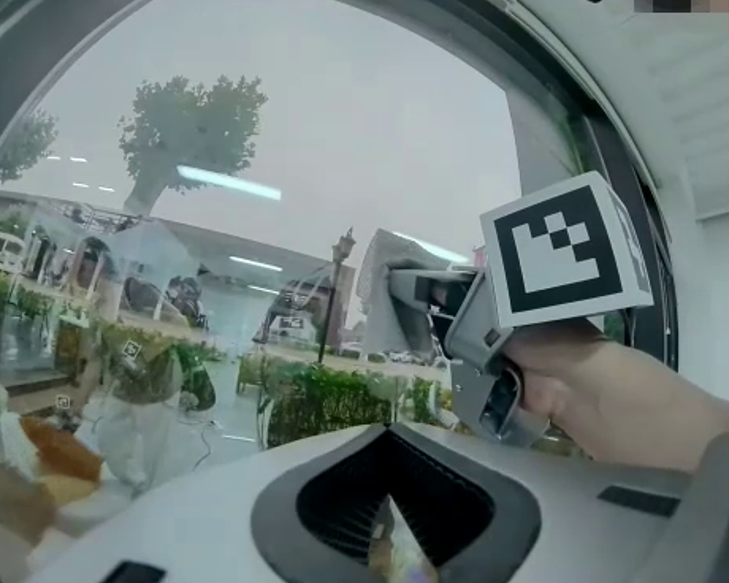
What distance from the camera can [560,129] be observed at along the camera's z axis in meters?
0.905

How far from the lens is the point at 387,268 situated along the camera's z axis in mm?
232

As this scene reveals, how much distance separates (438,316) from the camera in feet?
0.580

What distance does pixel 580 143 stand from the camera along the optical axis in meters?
0.826

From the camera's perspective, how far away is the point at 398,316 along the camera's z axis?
22.7 centimetres

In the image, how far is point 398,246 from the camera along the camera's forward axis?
0.238m
